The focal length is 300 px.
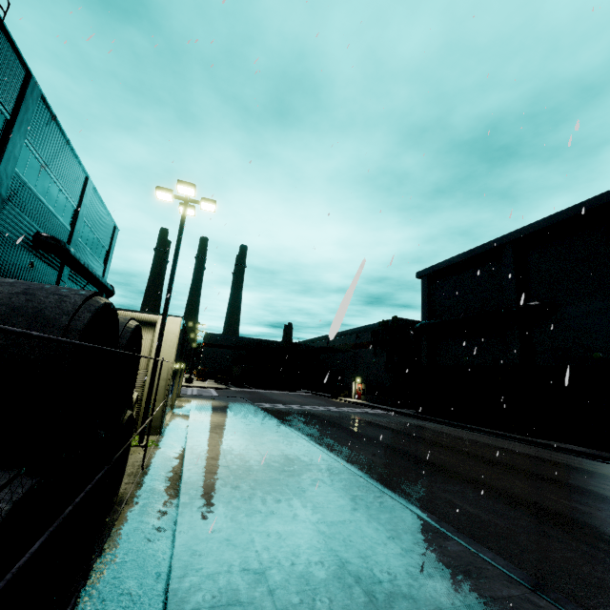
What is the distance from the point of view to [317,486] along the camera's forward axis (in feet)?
26.2

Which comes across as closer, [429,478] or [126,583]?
[126,583]

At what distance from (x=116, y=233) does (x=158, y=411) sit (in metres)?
22.8

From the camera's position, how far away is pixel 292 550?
4984mm

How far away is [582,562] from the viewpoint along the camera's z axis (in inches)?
232

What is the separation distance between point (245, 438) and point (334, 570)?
8.98 m

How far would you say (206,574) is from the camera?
4.23m

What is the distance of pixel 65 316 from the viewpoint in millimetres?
3025

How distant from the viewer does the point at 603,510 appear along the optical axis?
882cm

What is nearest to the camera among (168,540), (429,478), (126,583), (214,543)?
(126,583)

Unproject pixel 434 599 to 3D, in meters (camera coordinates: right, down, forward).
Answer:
(1.74, 3.97, 4.11)

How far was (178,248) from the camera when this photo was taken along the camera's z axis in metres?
12.6

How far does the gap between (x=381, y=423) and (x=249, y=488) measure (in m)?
18.1

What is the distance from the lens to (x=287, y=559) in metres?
4.71

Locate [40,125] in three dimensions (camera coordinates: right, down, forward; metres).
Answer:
(-13.25, -9.00, 15.28)

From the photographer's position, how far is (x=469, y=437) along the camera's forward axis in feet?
67.2

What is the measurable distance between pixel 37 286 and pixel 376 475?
10.6 m

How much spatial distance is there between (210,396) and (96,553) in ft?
87.5

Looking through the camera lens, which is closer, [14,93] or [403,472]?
[403,472]

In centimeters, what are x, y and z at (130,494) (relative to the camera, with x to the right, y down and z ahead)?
(-389, 420, 678)

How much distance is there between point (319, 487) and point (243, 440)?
546 cm

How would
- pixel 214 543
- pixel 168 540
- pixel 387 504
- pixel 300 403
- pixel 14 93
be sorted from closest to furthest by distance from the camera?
1. pixel 214 543
2. pixel 168 540
3. pixel 387 504
4. pixel 14 93
5. pixel 300 403

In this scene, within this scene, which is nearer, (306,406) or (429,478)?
(429,478)
